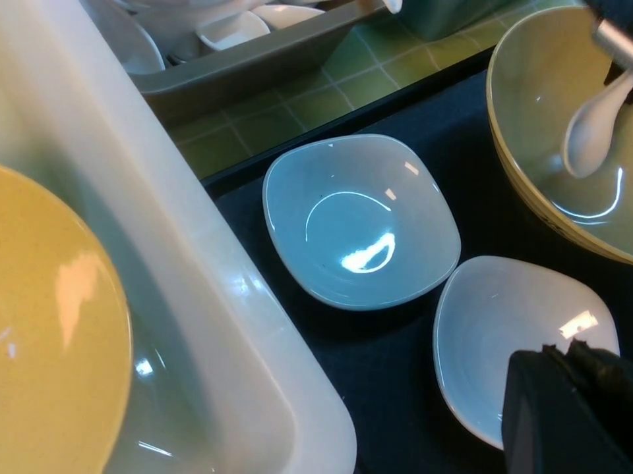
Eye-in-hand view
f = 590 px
Checking: how far is the surface at (x=134, y=388) from my camera right now?

About 0.349 m

Work out how far the surface at (x=323, y=209) is from the surface at (x=284, y=350).

About 0.207 m

As seen in the photo, which lies farther from the camera: the surface at (x=284, y=350) or the surface at (x=323, y=209)?

The surface at (x=323, y=209)

Is distance camera to the surface at (x=87, y=285) smaller than 0.68 m? Write 1 for yes and 0 for no.

1

What depth would a depth sensor at the camera report for the surface at (x=279, y=231)?

About 0.397 m

Does the gap between the lens and the surface at (x=284, y=209) exceed 0.19 m? Write 1 for yes and 0 for no.

1

What distance is the surface at (x=305, y=280) from the camera at?

About 0.384 m

Any idea how far the surface at (x=134, y=388) is from the surface at (x=87, y=285)?

About 0.083 m

